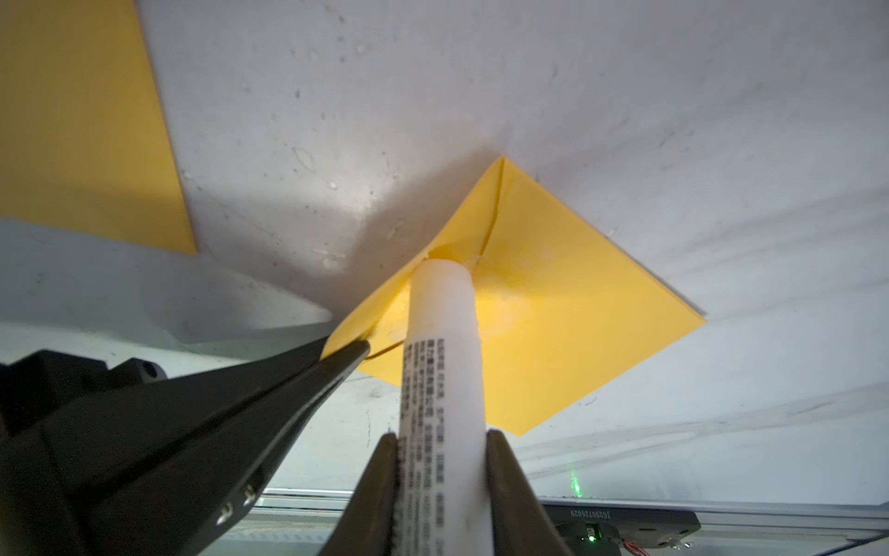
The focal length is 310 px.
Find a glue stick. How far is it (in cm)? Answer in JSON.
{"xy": [443, 346], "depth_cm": 9.0}
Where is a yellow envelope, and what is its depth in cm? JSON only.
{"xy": [577, 309], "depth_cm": 12.5}
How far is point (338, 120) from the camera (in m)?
0.084
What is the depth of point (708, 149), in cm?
8.9
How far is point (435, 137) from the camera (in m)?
0.086
